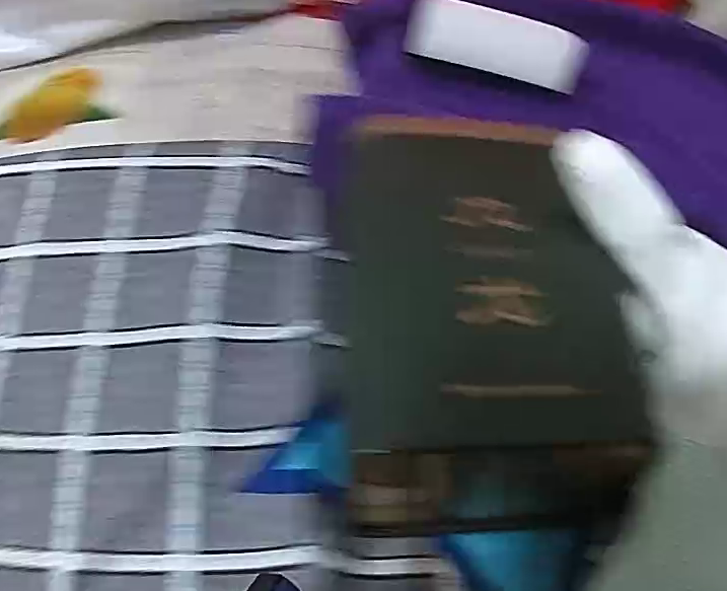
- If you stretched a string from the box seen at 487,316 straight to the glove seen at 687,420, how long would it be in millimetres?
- ~63 mm.
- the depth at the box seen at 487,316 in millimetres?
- ~149 mm.
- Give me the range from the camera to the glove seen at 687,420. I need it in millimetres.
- ~149 mm.
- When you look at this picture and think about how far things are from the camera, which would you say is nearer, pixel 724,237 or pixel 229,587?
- Pixel 229,587.
